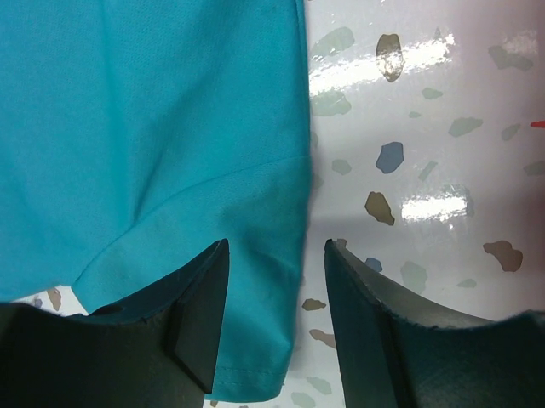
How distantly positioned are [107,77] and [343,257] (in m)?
0.162

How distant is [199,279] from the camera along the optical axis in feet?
0.323

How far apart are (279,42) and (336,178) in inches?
2.82

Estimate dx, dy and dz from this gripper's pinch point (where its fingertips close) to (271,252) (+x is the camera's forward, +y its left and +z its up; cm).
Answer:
(3.4, 0.3, -0.6)

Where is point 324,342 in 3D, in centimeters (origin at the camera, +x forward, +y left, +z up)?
(19.5, -2.7, -7.8)

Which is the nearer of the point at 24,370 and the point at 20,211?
the point at 24,370

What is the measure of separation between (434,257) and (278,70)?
121 mm

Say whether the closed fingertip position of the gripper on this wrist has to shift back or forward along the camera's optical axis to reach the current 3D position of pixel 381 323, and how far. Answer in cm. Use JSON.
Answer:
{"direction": "back", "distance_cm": 8.0}

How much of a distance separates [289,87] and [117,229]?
0.433ft

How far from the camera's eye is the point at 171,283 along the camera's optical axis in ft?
0.312

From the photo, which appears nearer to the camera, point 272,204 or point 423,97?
point 423,97

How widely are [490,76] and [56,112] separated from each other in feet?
0.759

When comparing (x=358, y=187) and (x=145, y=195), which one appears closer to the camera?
(x=358, y=187)

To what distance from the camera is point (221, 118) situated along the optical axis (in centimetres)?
17.3

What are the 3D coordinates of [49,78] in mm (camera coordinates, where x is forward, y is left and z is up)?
(194, 134, 77)

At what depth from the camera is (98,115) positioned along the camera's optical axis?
0.191 m

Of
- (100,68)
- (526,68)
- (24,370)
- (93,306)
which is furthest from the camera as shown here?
(93,306)

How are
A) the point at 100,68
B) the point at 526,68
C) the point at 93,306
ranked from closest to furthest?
the point at 526,68, the point at 100,68, the point at 93,306

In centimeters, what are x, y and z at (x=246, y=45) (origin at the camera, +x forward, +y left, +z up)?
(16.1, 1.6, 8.0)

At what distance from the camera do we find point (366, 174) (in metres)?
0.166

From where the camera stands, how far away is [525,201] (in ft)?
0.497

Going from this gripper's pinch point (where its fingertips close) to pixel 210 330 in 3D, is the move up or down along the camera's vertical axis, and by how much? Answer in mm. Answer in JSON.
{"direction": "down", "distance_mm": 22}

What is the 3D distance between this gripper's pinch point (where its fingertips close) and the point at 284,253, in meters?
0.035

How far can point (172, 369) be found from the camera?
0.240 ft

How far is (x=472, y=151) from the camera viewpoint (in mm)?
152

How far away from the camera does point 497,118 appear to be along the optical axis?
14.7cm

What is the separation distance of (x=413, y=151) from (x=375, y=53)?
0.160 ft
